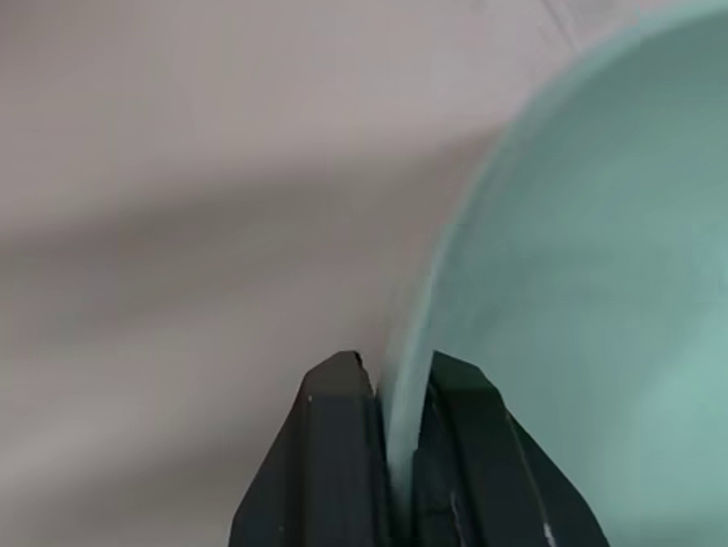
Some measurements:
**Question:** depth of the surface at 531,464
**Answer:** Around 6.8 centimeters

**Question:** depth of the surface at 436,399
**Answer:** Around 7.2 centimeters

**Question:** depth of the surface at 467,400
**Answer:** Around 7.2 centimeters

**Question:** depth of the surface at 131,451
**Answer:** Around 10.7 centimeters

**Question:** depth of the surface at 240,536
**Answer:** Around 6.0 centimeters

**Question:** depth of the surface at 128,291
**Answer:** Around 11.9 centimeters

